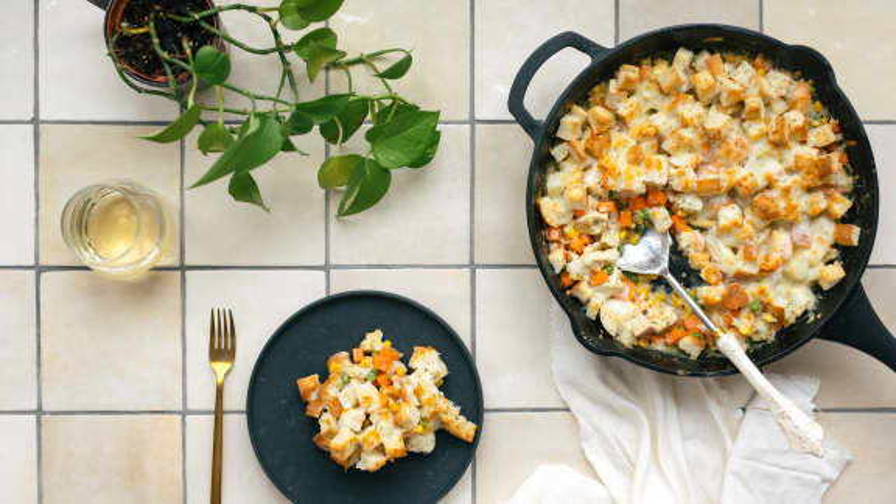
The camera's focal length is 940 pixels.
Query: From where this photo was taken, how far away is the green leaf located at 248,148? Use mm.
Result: 742 millimetres
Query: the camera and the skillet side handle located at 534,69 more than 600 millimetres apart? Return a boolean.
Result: true
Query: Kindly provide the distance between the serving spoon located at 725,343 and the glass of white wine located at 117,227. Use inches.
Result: 21.3 inches
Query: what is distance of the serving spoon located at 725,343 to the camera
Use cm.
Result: 79.2 centimetres
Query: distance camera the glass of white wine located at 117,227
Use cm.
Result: 84.8 centimetres
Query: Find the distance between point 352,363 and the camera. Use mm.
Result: 874 millimetres
